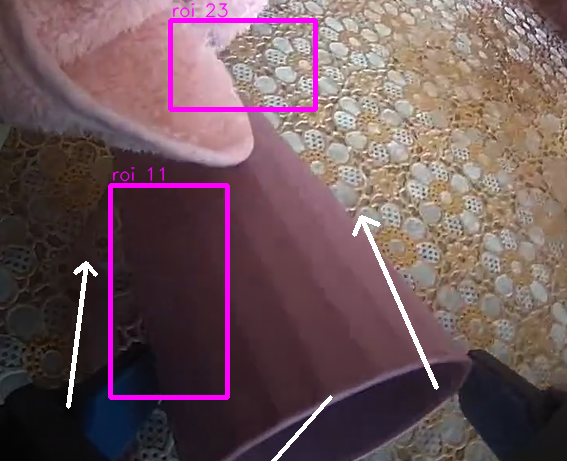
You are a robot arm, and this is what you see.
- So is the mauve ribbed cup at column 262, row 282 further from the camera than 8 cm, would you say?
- Yes
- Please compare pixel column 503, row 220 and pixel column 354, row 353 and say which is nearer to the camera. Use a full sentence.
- Out of pixel column 503, row 220 and pixel column 354, row 353, closest to the camera is pixel column 354, row 353.
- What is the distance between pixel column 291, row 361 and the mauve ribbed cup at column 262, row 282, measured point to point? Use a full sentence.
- The real-world distance between pixel column 291, row 361 and the mauve ribbed cup at column 262, row 282 is approximately 1.9 cm.
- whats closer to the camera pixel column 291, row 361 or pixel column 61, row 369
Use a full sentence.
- Looking at pixel column 291, row 361 and pixel column 61, row 369, the camera sits closer to pixel column 291, row 361.
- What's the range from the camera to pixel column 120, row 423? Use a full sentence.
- Pixel column 120, row 423 appears at a camera distance of 11.0 cm.
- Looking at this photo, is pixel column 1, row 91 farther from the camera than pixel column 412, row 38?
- No
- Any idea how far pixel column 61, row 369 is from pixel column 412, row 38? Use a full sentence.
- Measured in 3D, the distance from pixel column 61, row 369 to pixel column 412, row 38 is 28.0 cm.
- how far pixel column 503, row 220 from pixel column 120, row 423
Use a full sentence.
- In the real scene, pixel column 503, row 220 and pixel column 120, row 423 are separated by 23.0 cm, point to point.
